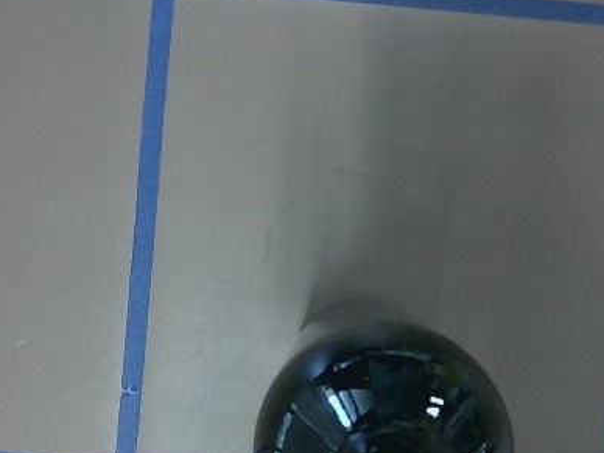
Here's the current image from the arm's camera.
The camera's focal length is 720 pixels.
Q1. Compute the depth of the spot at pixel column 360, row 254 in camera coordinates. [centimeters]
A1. The spot at pixel column 360, row 254 appears at a camera distance of 34.6 cm.

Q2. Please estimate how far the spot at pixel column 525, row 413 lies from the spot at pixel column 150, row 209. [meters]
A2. The straight-line distance between the spot at pixel column 525, row 413 and the spot at pixel column 150, row 209 is 0.206 m.

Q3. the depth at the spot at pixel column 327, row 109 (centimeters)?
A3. The camera sees the spot at pixel column 327, row 109 at a depth of 34.8 cm.

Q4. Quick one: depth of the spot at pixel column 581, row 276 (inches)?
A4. From where the picture was taken, the spot at pixel column 581, row 276 is about 13.4 in away.

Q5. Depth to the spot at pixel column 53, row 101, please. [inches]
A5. From the lens, the spot at pixel column 53, row 101 is about 13.9 in away.

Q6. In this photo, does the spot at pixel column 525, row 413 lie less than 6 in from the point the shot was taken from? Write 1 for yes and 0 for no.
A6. 0

